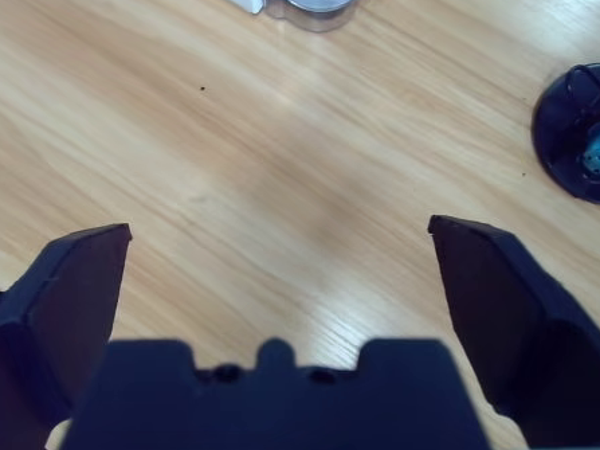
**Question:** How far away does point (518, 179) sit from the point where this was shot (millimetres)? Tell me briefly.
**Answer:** Along the camera's viewing axis, point (518, 179) is 318 millimetres out.

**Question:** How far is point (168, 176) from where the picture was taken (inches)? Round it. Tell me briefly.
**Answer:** From the viewpoint of this photo, point (168, 176) is 13 inches away.

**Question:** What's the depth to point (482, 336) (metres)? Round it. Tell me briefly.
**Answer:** The distance between the lens and point (482, 336) is 0.09 metres.

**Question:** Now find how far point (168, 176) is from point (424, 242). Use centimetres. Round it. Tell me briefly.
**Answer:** The Euclidean distance from point (424, 242) to point (168, 176) measures 21 centimetres.

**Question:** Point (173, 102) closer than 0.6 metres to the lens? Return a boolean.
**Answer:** true

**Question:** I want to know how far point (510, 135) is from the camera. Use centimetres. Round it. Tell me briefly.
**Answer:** The estimated depth of point (510, 135) from the camera is 32 centimetres.

